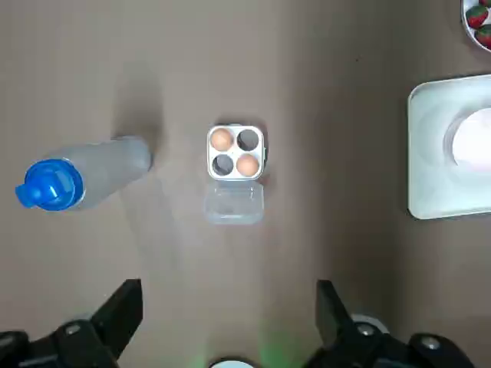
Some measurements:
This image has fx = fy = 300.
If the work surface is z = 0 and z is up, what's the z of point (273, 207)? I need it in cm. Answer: ~0.0 centimetres
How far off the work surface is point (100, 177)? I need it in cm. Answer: ~19.1 centimetres
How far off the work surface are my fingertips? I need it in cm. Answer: ~44.5 centimetres
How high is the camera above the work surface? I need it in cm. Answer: ~58.5 centimetres
